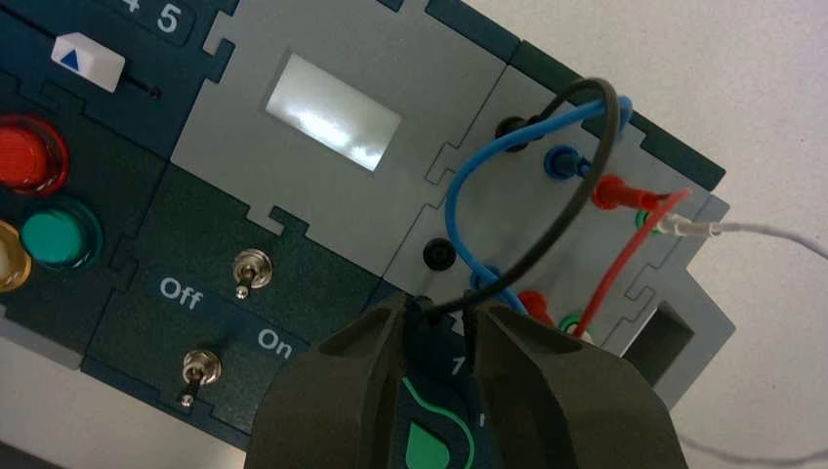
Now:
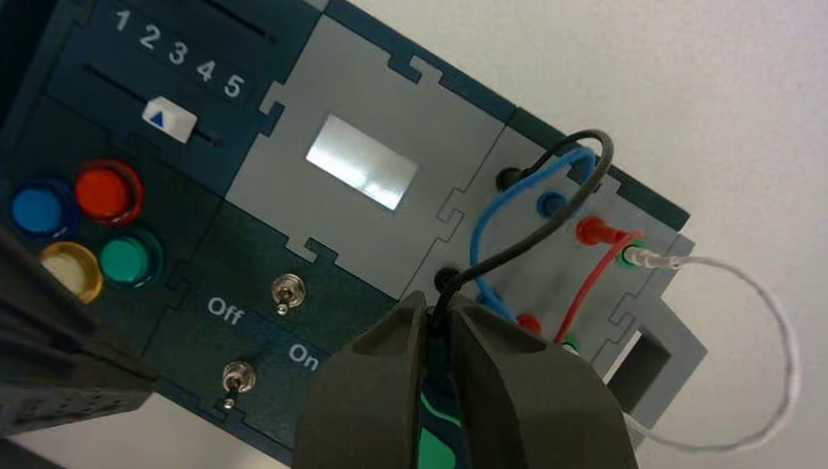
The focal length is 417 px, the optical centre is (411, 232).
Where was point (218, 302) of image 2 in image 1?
[171, 283]
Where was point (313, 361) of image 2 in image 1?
[286, 347]
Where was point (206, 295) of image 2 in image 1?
[157, 276]
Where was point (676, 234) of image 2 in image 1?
[707, 195]
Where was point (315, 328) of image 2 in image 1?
[286, 311]
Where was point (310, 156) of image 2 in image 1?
[269, 107]
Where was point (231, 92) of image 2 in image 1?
[167, 26]
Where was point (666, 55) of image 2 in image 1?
out of view
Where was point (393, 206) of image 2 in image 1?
[372, 167]
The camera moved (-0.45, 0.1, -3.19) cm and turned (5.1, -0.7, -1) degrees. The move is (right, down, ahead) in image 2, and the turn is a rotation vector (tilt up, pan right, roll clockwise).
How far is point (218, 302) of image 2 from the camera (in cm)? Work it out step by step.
Same point in image 1: (171, 283)
Lens distortion: small
Corrected for the turn = (171, 283) rotated by (-5.1, 0.7, 1) degrees = (173, 316)
Shift in x = 173 - 218 = -45 px
Pixels from centre = 173 - 411 = -238 px
Depth = (focal length × move right - pixels from centre × move ahead) / shift = (417 × (-0.45) - (-238) × (-3.19)) / (-45) = (-187.65 - 759.22) / (-45) = -946.87 / (-45) = 21.0 cm
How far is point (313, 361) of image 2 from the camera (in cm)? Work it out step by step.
Same point in image 1: (286, 347)
Lens distortion: small
Corrected for the turn = (286, 347) rotated by (-5.1, 0.7, 1) degrees = (286, 385)
Shift in x = 286 - 313 = -27 px
Pixels from centre = 286 - 411 = -125 px
Depth = (focal length × move right - pixels from centre × move ahead) / shift = (417 × (-0.45) - (-125) × (-3.19)) / (-27) = (-187.65 - 398.75) / (-27) = -586.4 / (-27) = 21.7 cm
